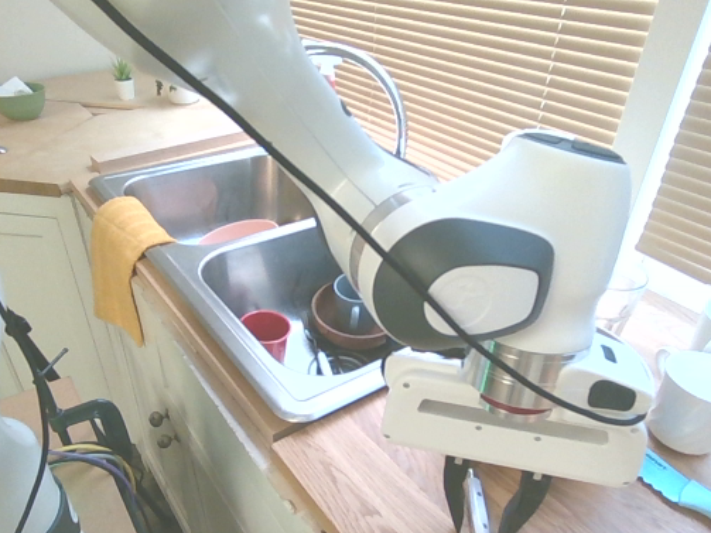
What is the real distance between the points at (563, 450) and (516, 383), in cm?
8.6
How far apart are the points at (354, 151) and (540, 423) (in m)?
0.246
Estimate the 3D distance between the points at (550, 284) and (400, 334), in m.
0.098
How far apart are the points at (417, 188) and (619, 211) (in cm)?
11.9
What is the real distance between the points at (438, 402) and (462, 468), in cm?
7.1
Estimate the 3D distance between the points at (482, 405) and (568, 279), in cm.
13.0
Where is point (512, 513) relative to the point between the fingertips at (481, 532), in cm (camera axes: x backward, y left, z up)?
2.4, -2.0, 2.5
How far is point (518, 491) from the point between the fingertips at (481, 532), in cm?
6.3
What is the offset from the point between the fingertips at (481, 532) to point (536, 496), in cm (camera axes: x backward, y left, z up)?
4.8, -3.1, 4.8
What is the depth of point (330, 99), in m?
0.373
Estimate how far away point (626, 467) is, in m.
0.413
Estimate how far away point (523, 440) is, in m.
0.430
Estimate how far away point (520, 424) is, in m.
0.427
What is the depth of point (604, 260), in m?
0.340
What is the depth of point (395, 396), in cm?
44.7
